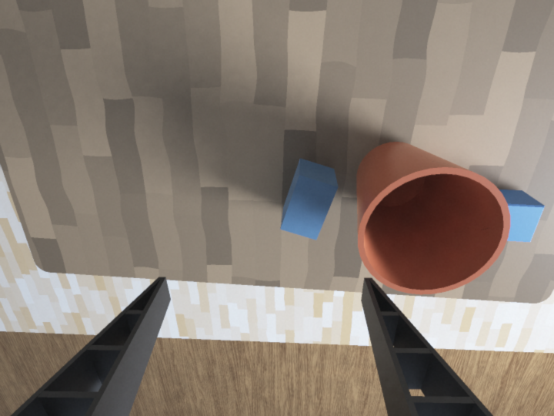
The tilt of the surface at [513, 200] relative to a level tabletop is 89 degrees.
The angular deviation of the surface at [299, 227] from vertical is 90 degrees.
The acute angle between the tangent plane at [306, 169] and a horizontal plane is 90 degrees.
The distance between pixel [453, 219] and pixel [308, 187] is 3 inches.
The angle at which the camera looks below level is 64 degrees.
